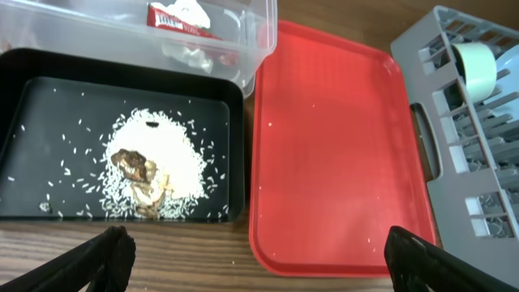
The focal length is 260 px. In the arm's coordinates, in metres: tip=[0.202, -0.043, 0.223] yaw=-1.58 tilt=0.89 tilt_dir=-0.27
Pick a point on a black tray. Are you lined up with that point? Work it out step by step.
Black tray: pixel (60, 88)
Where the gripper would land, going straight down: (196, 250)
Gap right in the picture ≈ -0.182 m
Gap up in the picture ≈ 0.178 m
Picture right, in the arm's axes = (cos(yaw), sin(yaw)) = (cos(-1.58), sin(-1.58)) = (-0.009, -1.000)
Picture up, in the arm's axes = (-sin(yaw), cos(yaw)) = (1.000, -0.009)
Move = gap right × picture right + gap up × picture up = -0.182 × (-0.009, -1.000) + 0.178 × (1.000, -0.009) = (0.180, 0.180) m
Target = tip + move = (0.202, -0.043) + (0.180, 0.180) = (0.382, 0.137) m
Distance to move = √(0.180² + 0.180²) = 0.255 m
Lined up (within 0.02 m)? 0.255 ≥ 0.02, so no
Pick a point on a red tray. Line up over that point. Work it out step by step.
Red tray: pixel (337, 187)
Where the gripper would land, going straight down: (196, 250)
Gap right in the picture ≈ 0.197 m
Gap up in the picture ≈ 0.091 m
Picture right, in the arm's axes = (cos(yaw), sin(yaw)) = (cos(-1.58), sin(-1.58)) = (-0.009, -1.000)
Picture up, in the arm's axes = (-sin(yaw), cos(yaw)) = (1.000, -0.009)
Move = gap right × picture right + gap up × picture up = 0.197 × (-0.009, -1.000) + 0.091 × (1.000, -0.009) = (0.089, -0.198) m
Target = tip + move = (0.202, -0.043) + (0.089, -0.198) = (0.291, -0.241) m
Distance to move = √(0.089² + (-0.198)²) = 0.217 m
Lined up already (within 0.02 m)? 0.217 ≥ 0.02, so no
